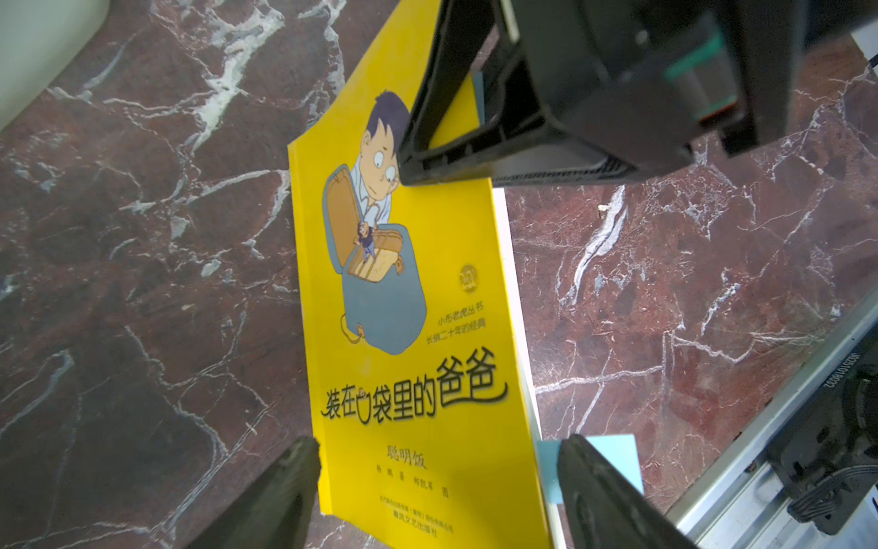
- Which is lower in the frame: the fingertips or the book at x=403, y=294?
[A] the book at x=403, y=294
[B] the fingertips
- [B] the fingertips
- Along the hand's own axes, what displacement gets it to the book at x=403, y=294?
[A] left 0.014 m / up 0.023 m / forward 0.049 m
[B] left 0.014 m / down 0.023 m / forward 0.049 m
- [A] left 0.014 m / up 0.023 m / forward 0.049 m
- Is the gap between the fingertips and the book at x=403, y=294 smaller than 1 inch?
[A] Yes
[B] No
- [B] No
